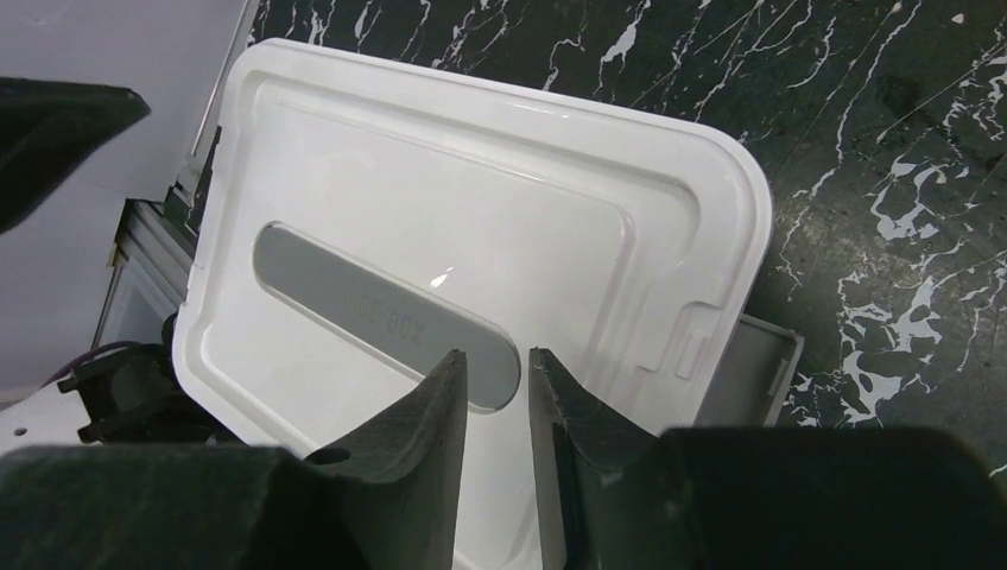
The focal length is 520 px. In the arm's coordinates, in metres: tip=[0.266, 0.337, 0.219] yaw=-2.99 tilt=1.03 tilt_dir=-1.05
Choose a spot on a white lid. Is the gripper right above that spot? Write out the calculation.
White lid: pixel (561, 216)
Where the gripper would land: (548, 343)
Gap right in the picture ≈ 0.006 m
Gap up in the picture ≈ 0.047 m
Picture right, in the arm's axes = (cos(yaw), sin(yaw)) = (cos(-2.99), sin(-2.99)) = (-0.989, -0.151)
Picture up, in the arm's axes = (-sin(yaw), cos(yaw)) = (0.151, -0.989)
Move = gap right · picture right + gap up · picture up = 0.006 · (-0.989, -0.151) + 0.047 · (0.151, -0.989) = (0.001, -0.047) m
New position = tip + move = (0.266, 0.337) + (0.001, -0.047) = (0.267, 0.290) m
Length of the move = √(0.001² + (-0.047)²) = 0.047 m
Lined up (within 0.02 m)? 0.047 ≥ 0.02, so no
